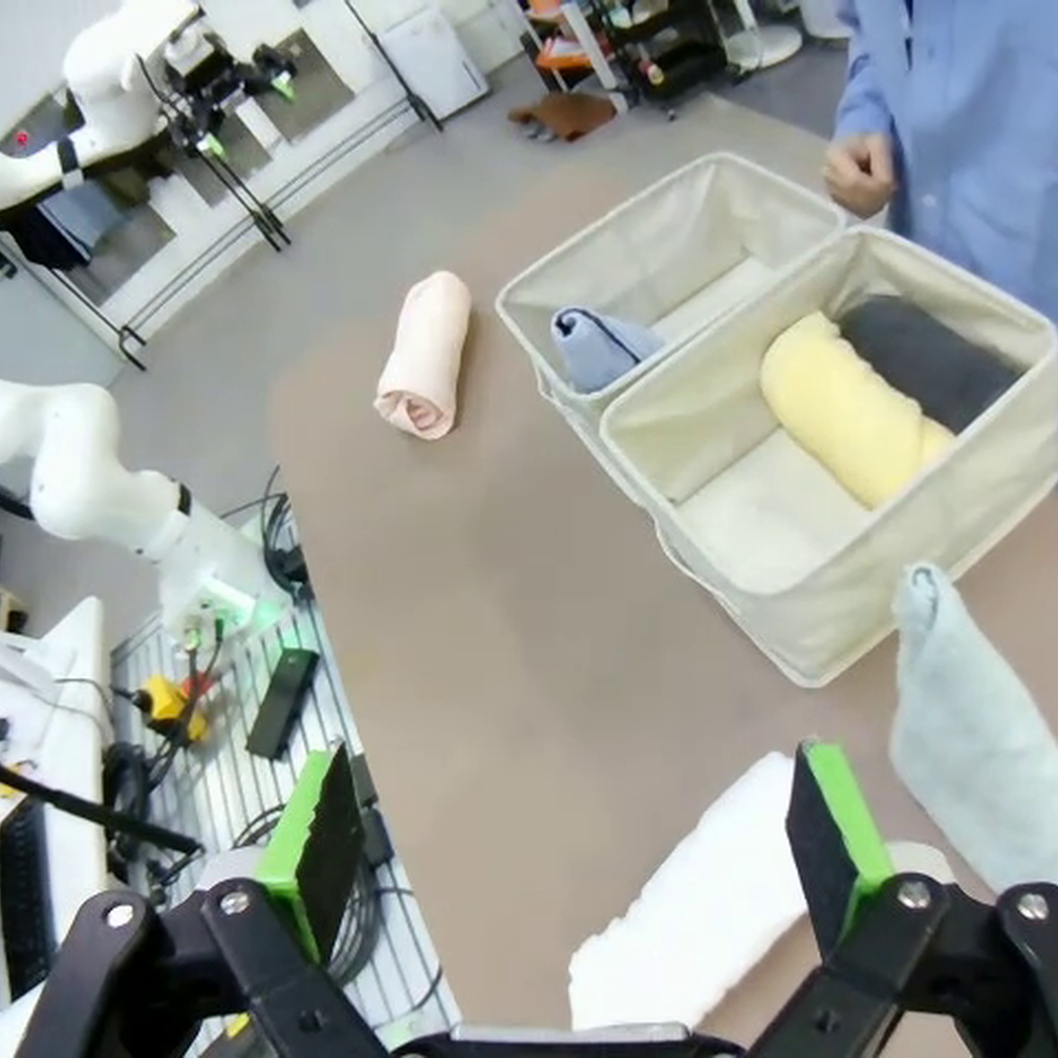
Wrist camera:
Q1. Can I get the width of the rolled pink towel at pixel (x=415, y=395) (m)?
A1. 0.076

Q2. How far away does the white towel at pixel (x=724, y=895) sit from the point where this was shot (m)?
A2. 0.429

